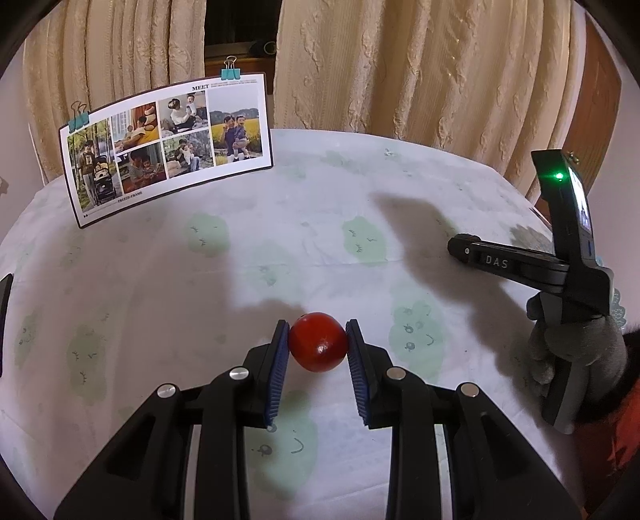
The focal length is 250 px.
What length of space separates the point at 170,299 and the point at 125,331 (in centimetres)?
4.8

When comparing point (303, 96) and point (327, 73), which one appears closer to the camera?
point (327, 73)

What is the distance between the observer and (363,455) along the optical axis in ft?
0.36

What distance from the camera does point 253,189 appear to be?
0.29m

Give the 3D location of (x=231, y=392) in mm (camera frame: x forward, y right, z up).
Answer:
(65, -26, -40)

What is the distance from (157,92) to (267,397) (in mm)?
336

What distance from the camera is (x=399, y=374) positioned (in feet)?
0.24

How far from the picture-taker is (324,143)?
1.284 ft

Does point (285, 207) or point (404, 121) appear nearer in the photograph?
point (285, 207)

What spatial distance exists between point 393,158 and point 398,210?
6.90 inches

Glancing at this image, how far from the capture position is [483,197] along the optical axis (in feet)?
1.21

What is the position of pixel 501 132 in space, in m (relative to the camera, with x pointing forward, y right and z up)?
(0.630, 0.695, 0.497)

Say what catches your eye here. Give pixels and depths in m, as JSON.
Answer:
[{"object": "photo collage card", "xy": [168, 148], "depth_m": 0.243}, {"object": "tablecloth", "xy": [280, 248], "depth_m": 0.220}, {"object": "round red fruit", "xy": [318, 342], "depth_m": 0.106}]

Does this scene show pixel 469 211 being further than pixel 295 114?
No

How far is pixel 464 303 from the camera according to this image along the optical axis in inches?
7.74

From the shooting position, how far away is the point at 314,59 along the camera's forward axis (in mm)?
463

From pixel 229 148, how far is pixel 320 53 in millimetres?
428

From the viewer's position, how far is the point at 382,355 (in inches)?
3.47
